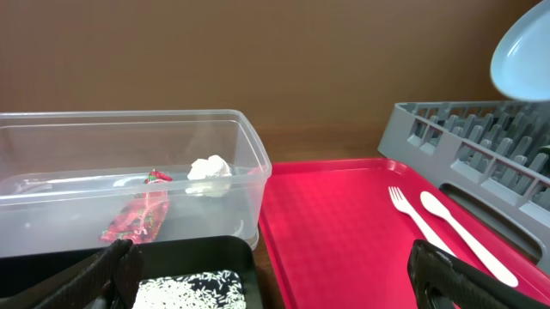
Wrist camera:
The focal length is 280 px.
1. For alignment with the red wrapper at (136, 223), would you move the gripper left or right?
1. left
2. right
1
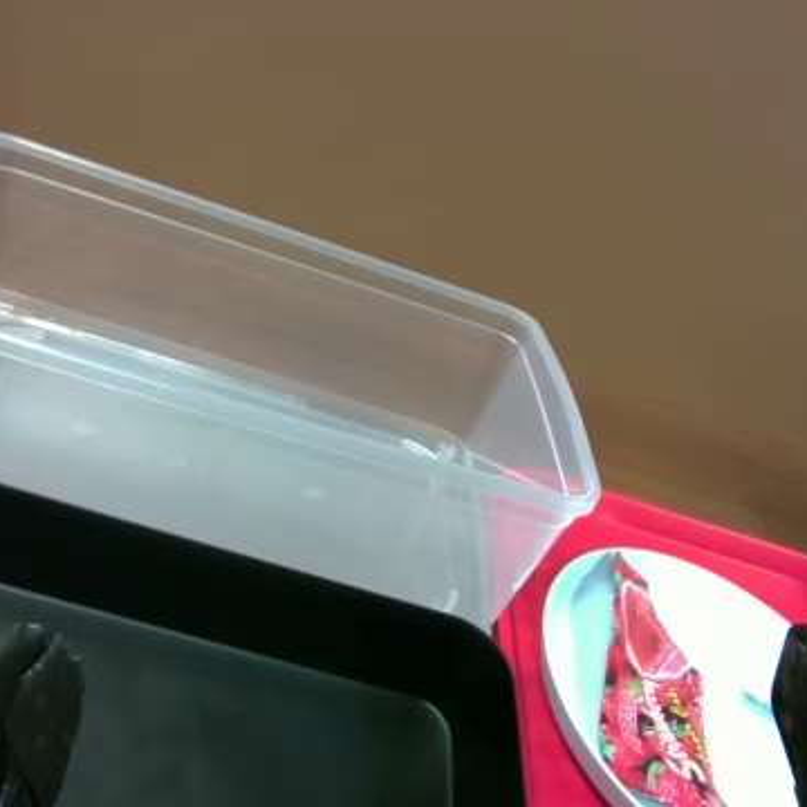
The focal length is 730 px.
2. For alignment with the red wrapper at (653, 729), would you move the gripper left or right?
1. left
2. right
2
